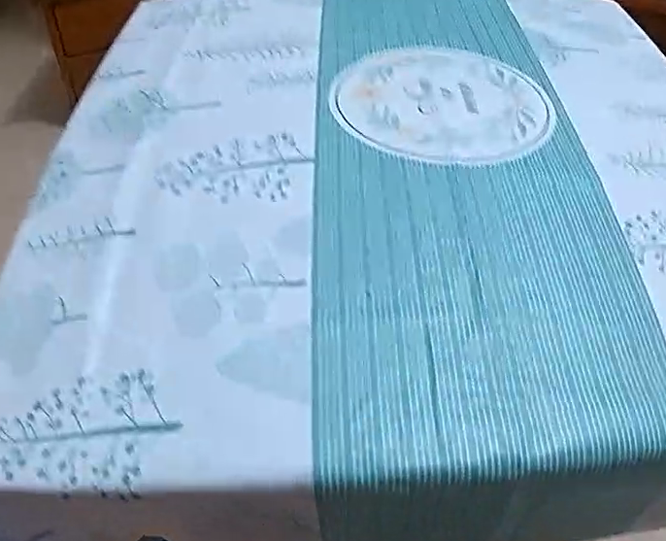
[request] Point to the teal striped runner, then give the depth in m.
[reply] 425,263, 0.391 m
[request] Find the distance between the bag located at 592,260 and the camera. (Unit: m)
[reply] I don't see any bag in this image.
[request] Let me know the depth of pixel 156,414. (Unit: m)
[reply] about 0.323 m
